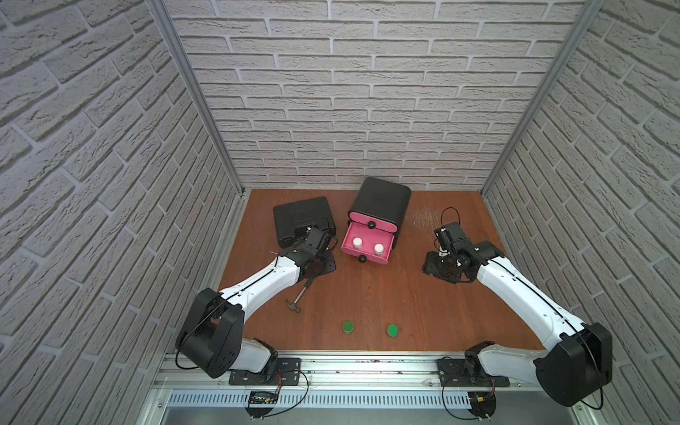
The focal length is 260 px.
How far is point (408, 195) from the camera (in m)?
1.00
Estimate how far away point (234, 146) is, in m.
1.08
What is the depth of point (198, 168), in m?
0.93
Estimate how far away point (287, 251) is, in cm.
63.4
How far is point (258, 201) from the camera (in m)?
1.19
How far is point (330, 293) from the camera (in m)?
0.91
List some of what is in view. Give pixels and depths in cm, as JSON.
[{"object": "black plastic tool case", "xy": [287, 218], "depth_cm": 105.6}]
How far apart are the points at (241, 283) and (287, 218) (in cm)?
57.0
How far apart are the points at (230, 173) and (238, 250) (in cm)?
36.5
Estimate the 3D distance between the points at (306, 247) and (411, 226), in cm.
57.0
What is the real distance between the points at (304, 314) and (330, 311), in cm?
9.0
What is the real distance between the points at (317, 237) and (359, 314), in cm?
35.1
